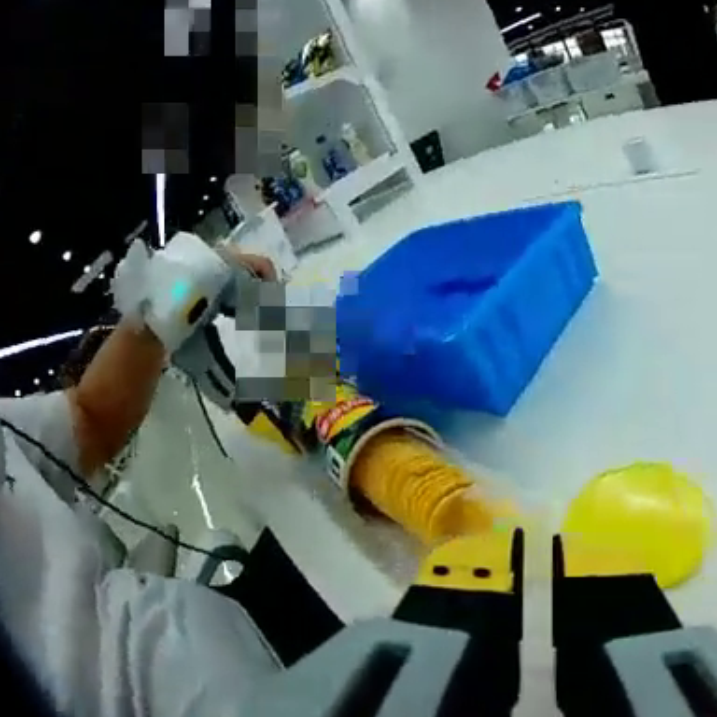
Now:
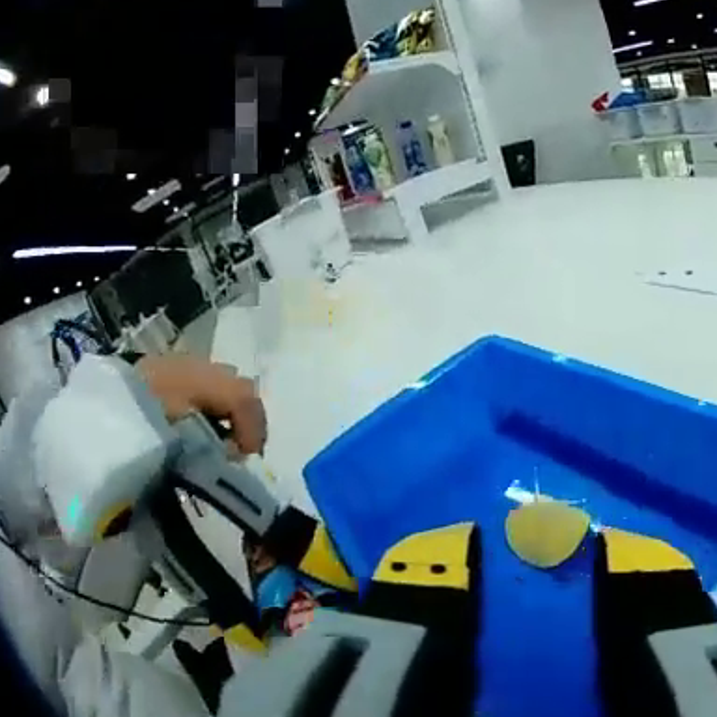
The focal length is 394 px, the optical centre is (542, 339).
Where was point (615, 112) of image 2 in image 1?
[507, 88]
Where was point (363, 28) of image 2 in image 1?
[267, 61]
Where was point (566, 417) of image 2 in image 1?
[465, 260]
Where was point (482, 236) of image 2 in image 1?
[404, 211]
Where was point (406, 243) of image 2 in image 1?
[341, 238]
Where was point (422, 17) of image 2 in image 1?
[321, 41]
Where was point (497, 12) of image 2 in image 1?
[386, 17]
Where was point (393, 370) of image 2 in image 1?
hidden
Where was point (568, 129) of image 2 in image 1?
[468, 113]
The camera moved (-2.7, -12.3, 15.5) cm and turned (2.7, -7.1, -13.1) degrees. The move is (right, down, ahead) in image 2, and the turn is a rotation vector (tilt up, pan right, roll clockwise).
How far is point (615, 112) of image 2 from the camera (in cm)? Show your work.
In image 1: (507, 88)
Lens distortion: too large to triangulate
Estimated depth ~ 230.4 cm
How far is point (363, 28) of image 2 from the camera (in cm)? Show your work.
In image 1: (267, 61)
Lens distortion: too large to triangulate
Estimated depth ~ 113.4 cm
